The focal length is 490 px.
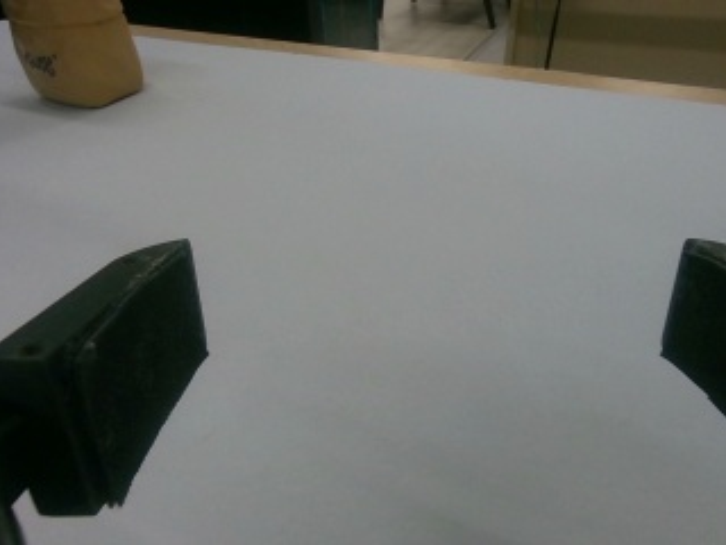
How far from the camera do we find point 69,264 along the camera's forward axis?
24.1cm

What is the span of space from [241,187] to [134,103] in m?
0.172

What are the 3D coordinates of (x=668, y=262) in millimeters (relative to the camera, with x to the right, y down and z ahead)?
(139, -5, 214)

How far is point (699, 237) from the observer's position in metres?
0.227

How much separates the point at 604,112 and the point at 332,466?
0.318m

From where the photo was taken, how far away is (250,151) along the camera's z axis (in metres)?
0.324

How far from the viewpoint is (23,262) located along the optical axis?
24.3 centimetres

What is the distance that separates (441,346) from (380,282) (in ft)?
0.145

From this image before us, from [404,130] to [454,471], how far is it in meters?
0.244

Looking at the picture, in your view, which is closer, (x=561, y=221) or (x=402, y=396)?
(x=402, y=396)

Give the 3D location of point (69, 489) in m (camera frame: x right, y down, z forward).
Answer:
(-0.037, 0.028, 0.065)

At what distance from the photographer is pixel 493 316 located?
19.7cm

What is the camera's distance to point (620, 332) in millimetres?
185

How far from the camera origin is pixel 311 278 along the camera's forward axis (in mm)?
223

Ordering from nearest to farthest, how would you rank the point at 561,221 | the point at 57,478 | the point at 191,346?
the point at 57,478 → the point at 191,346 → the point at 561,221

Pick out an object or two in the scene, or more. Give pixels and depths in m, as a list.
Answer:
- cup (71, 51): 0.361 m

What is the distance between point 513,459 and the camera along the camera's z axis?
149 mm

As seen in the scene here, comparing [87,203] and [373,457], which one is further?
[87,203]
